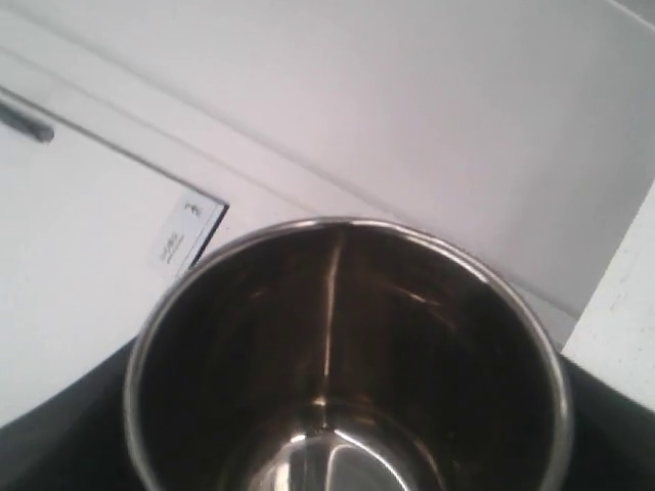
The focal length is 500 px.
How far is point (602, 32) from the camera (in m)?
0.935
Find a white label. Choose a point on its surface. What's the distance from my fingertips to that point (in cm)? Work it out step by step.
Where the fingertips would meet: pixel (332, 357), depth ≈ 12.0 cm
White label: pixel (189, 224), depth ≈ 82.3 cm
Ahead = object depth - fingertip depth = 82.3 - 12.0 = 70.3 cm
Right of the fingertips ≈ -22.4 cm
Down from the fingertips ≈ -2.9 cm
Straight-line distance = sqrt(ahead^2 + right^2 + down^2) = sqrt(70.3^2 + (-22.4)^2 + (-2.9)^2) = 73.8 cm
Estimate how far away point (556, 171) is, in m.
0.932
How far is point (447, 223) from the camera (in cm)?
90.4
